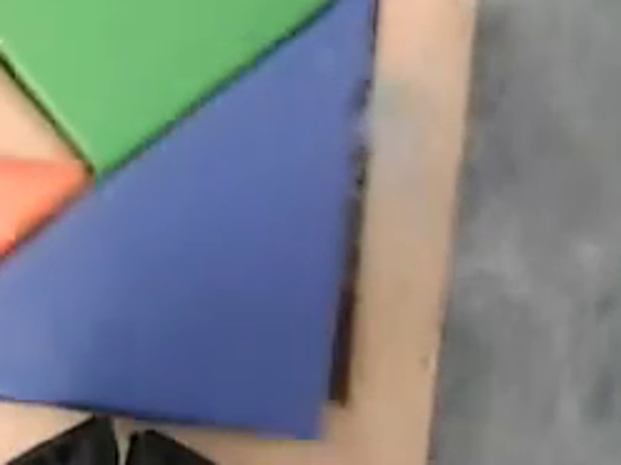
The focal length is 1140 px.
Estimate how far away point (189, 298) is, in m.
0.134
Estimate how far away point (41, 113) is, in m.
0.129
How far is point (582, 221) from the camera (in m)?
0.133
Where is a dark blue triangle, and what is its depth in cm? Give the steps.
Position in the image: (179, 298)
Edges: (115, 172), (314, 433)
Apparent span = sqrt((314 - 115)**2 + (433 - 172)**2) = 328 px
Real span ~ 4.0 cm
Depth = focal length * real span / apparent span = 1140 * 4.0 / 328 = 13.9 cm
